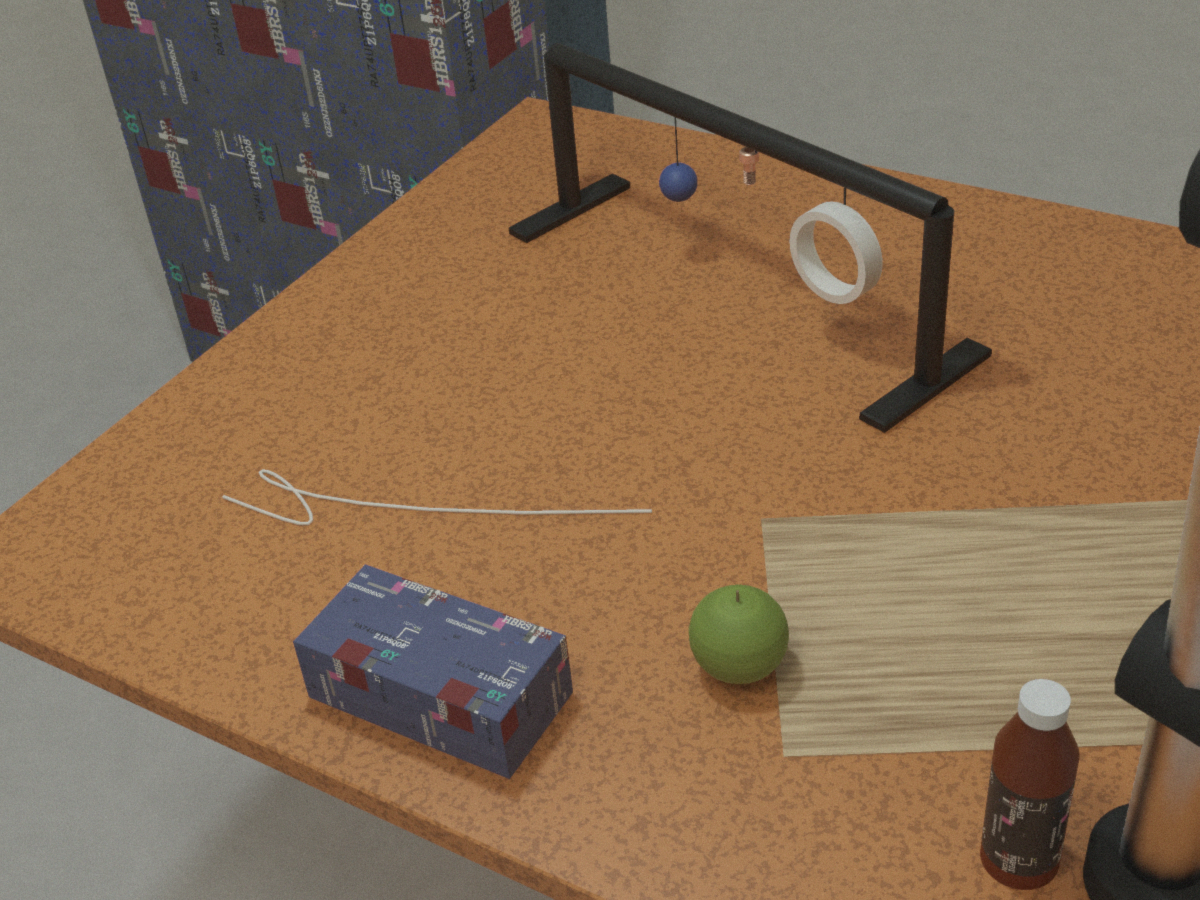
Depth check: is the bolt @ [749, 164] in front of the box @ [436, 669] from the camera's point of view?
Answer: No
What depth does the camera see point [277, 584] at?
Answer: About 4.3 ft from the camera.
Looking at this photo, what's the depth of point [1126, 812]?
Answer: The depth is 3.3 ft.
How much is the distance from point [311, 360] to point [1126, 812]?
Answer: About 3.0 ft, straight-line.
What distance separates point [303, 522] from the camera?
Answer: Close to 4.5 ft.
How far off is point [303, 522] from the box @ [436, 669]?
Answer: Somewhere around 1.0 ft.
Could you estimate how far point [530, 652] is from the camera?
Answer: 3.7 ft from the camera.
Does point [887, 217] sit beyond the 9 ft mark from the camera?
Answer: No
